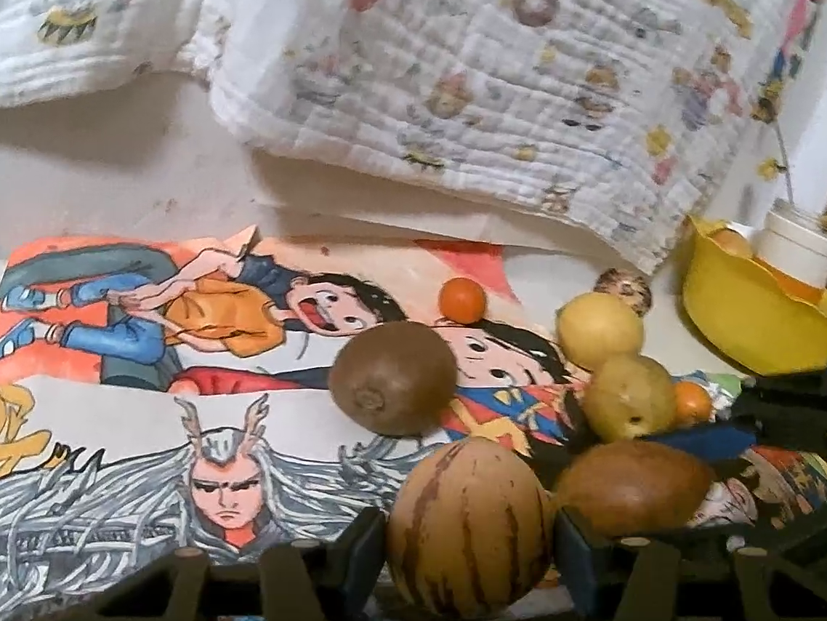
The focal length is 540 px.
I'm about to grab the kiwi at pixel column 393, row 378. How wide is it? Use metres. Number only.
0.054
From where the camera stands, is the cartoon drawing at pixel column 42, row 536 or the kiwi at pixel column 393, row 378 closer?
cartoon drawing
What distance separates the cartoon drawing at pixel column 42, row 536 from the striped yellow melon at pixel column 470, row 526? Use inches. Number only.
5.7
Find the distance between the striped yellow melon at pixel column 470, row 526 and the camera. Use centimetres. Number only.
14.2
